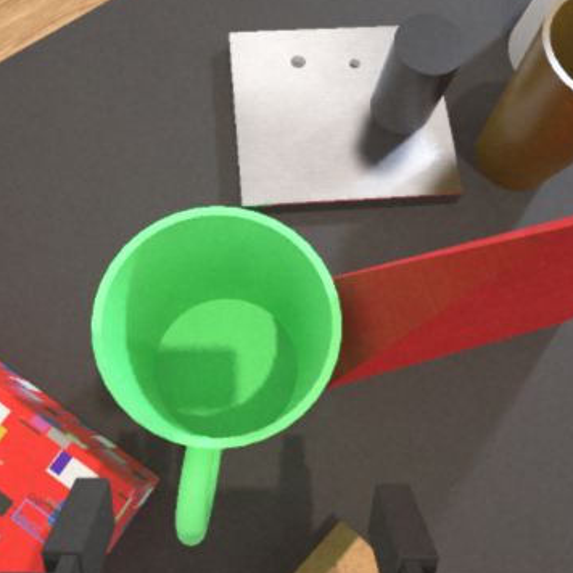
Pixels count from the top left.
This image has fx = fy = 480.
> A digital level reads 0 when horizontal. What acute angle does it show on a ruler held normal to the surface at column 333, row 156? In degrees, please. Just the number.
90
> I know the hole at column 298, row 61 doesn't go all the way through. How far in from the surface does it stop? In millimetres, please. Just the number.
5
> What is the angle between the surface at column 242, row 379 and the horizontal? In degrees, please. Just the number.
0
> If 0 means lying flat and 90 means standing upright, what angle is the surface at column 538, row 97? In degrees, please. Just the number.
83
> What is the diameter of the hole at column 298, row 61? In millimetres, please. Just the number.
10
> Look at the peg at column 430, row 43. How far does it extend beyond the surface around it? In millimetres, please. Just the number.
47
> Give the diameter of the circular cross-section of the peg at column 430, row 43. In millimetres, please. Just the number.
38
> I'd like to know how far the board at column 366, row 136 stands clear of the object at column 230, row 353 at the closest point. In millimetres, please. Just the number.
50
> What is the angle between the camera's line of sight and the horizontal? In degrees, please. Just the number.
71
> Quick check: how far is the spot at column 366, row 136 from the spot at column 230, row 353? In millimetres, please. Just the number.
152
